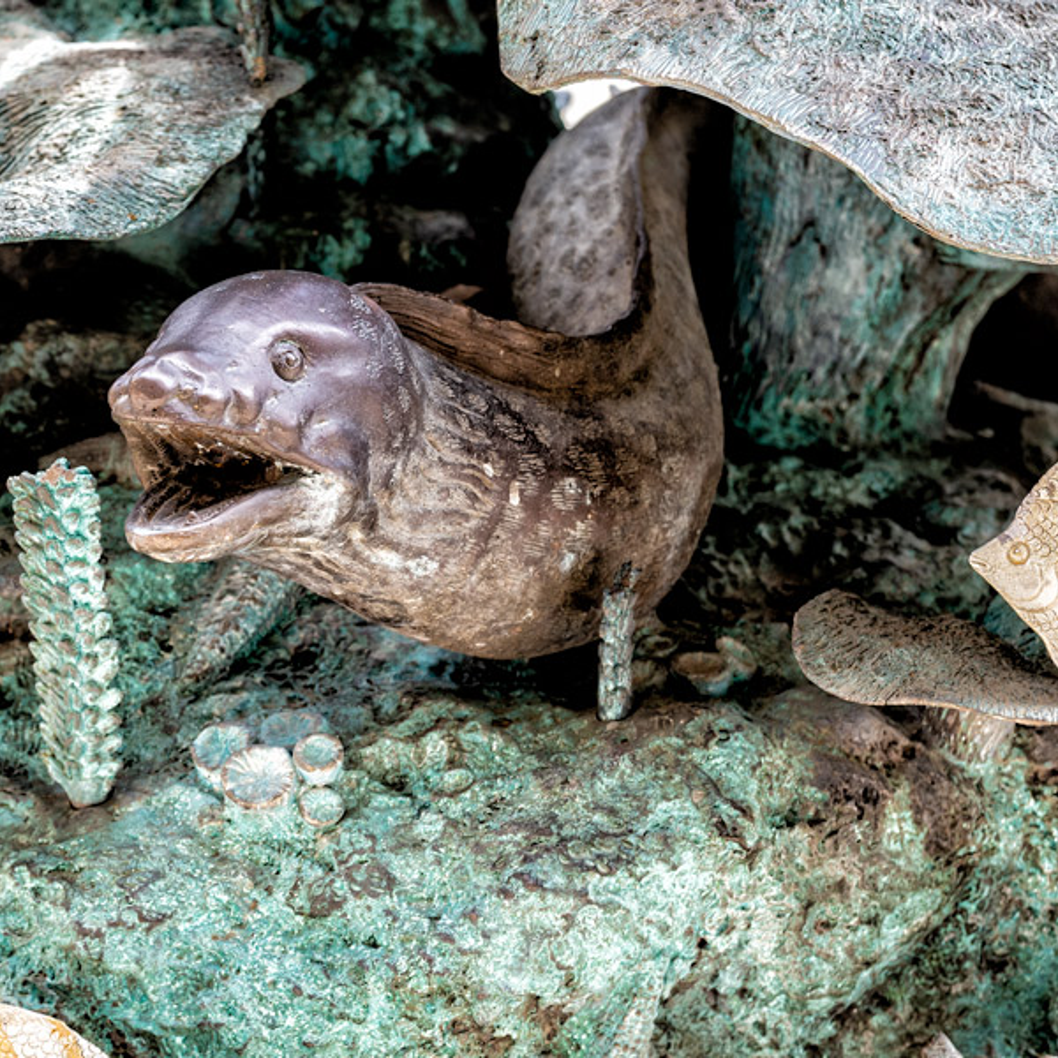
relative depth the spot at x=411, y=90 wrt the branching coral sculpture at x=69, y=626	0.55 m
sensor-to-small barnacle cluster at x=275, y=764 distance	1.76 m
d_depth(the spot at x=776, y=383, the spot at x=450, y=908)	0.47 m
